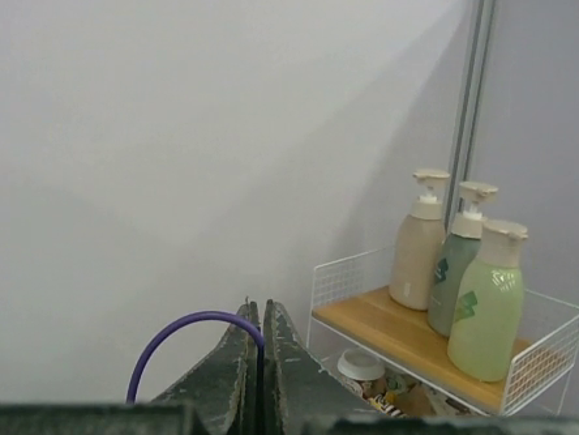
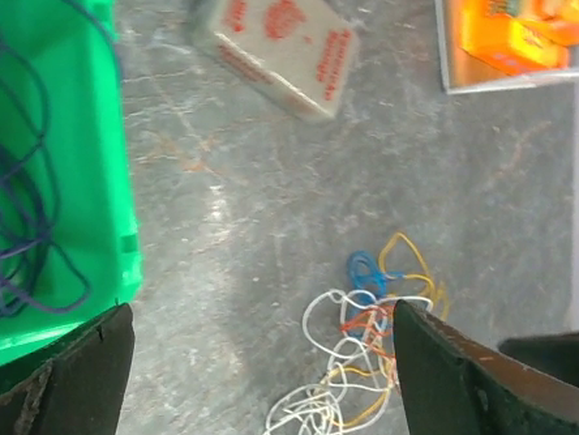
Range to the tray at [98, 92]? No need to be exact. 0.19 meters
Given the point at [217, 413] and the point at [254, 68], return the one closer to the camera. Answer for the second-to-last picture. The point at [217, 413]
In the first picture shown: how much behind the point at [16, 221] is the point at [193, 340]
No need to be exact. 0.18 meters
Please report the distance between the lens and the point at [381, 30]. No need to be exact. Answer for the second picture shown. 0.43 meters
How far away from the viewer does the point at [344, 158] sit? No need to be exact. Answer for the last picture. 0.40 meters
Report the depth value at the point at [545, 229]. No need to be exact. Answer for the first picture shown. 0.88 meters
